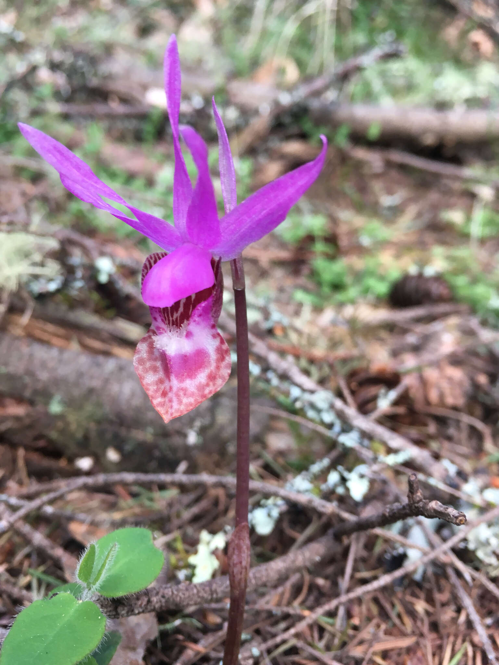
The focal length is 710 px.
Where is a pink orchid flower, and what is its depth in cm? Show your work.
Pixel: (186, 253)
Endpoints: (173, 35), (191, 407)
Span in pixels = sqrt((191 - 173)^2 + (407 - 35)^2) = 372 px
True span: about 4.7 cm
Depth = focal length * true span / span in pixels = 710 * 4.7 / 372 = 9.0 cm
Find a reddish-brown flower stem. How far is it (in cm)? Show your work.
Pixel: (242, 394)
Endpoints: (240, 258), (242, 522)
Span in pixels = sqrt((242 - 240)^2 + (522 - 258)^2) = 264 px
True span: about 3.5 cm
Depth = focal length * true span / span in pixels = 710 * 3.5 / 264 = 9.4 cm
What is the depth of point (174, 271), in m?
0.086
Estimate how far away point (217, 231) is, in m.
0.089
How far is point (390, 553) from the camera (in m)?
0.129
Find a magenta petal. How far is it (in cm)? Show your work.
Pixel: (174, 110)
Endpoints: (170, 36), (184, 238)
Span in pixels = sqrt((184 - 170)^2 + (238 - 36)^2) = 202 px
True span: about 2.6 cm
Depth = focal length * true span / span in pixels = 710 * 2.6 / 202 = 9.1 cm
